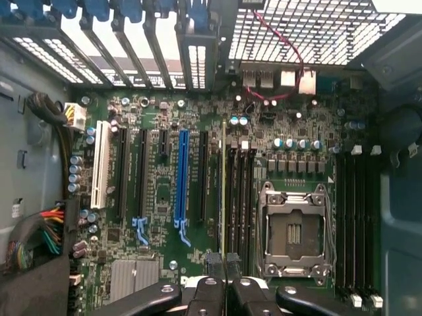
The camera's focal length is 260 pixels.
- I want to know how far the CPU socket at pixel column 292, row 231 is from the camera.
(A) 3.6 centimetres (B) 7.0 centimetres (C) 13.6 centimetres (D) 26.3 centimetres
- D
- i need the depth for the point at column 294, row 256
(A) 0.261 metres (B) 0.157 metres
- A
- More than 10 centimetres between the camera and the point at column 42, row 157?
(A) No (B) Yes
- B
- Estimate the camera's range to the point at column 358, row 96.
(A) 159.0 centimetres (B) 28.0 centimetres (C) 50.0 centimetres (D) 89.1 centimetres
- B
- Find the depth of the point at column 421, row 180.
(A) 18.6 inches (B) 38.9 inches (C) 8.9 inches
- C
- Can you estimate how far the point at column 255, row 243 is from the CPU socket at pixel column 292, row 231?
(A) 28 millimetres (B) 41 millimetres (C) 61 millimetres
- B
